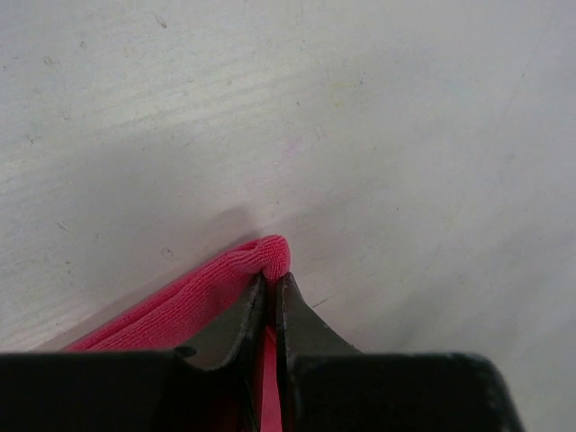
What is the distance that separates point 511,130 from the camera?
0.213 meters

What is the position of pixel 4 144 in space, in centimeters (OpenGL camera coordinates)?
(-10.6, 2.7, -12.7)

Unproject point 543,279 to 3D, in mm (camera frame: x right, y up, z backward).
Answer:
(179, -44, -249)

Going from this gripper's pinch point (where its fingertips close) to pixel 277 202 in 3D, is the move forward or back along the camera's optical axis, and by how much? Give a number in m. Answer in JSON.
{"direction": "forward", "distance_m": 0.020}

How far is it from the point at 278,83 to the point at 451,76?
0.100 metres

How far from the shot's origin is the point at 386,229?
193 mm

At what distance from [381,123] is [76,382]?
0.573 feet

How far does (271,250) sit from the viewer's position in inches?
6.18

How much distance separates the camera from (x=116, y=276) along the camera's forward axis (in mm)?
149

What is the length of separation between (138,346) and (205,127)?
3.90 inches

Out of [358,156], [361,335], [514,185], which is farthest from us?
[514,185]

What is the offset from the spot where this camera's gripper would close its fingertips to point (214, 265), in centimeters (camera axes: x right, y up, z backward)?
(-2.7, 0.3, -0.9)

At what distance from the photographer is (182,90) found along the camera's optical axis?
0.475 feet

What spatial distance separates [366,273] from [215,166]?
0.100 meters

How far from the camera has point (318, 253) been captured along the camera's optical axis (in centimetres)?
18.1

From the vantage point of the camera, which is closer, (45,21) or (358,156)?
(45,21)

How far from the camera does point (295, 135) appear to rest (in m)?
0.165

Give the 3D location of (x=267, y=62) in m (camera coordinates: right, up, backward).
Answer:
(-0.012, 0.069, -0.155)

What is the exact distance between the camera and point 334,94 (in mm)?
169

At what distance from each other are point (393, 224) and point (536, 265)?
0.424 ft

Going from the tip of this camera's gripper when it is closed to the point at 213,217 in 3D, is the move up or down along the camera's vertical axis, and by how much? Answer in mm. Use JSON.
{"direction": "up", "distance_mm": 25}

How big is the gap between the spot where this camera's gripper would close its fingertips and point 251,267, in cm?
1.3

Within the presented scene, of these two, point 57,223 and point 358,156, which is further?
point 358,156

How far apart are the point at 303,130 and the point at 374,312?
0.110 m

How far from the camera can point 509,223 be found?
227 mm

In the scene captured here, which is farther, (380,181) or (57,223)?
(380,181)

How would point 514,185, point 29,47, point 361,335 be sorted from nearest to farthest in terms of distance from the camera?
point 29,47 → point 361,335 → point 514,185
